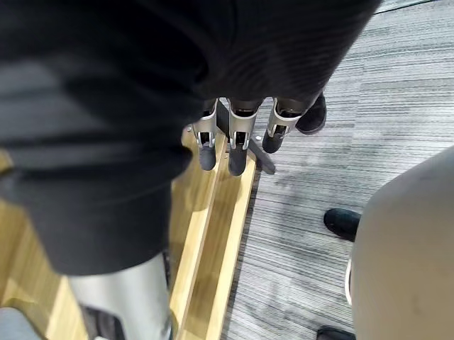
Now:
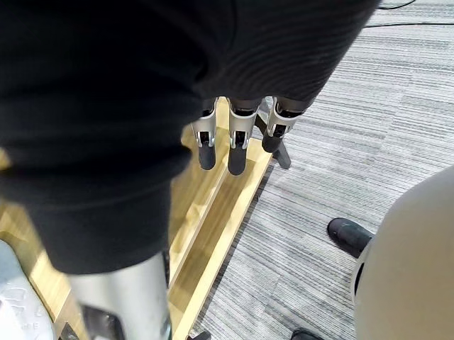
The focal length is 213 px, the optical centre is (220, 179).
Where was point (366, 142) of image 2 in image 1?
[338, 133]
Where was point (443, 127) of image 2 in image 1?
[404, 103]
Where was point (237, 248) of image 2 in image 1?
[244, 262]
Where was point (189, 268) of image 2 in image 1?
[201, 293]
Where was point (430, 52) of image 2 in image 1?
[375, 40]
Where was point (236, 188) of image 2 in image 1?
[229, 203]
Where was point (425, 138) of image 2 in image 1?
[391, 117]
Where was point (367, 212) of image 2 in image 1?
[357, 198]
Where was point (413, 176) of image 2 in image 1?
[390, 154]
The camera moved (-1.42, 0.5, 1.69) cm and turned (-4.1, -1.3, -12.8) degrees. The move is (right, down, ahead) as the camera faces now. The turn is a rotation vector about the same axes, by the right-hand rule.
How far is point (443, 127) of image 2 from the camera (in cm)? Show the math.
Same point in image 1: (404, 103)
Lens distortion: too large to triangulate
Depth: about 45.8 cm
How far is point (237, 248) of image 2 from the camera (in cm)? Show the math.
Same point in image 1: (244, 262)
Lens distortion: small
With the camera's turn undone = (244, 262) rotated by (4.1, 1.3, 12.8) degrees = (231, 249)
Disparity in x = 231 - 237 = -6 px, too small to triangulate
Depth: about 58.0 cm
